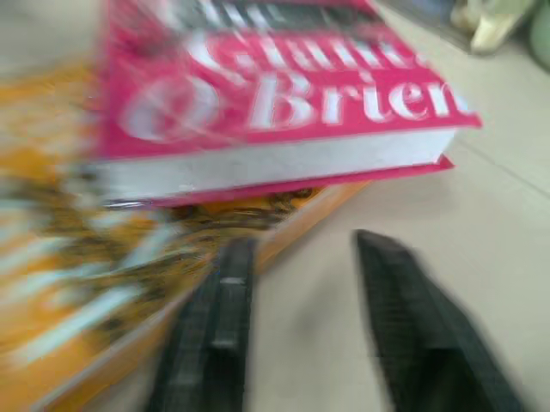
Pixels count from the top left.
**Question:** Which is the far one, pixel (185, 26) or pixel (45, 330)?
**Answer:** pixel (185, 26)

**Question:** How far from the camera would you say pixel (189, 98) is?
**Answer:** roughly 127 mm

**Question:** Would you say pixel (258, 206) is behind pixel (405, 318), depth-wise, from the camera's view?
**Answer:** yep

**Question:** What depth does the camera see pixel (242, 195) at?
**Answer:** roughly 131 mm

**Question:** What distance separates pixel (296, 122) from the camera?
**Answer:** roughly 126 mm

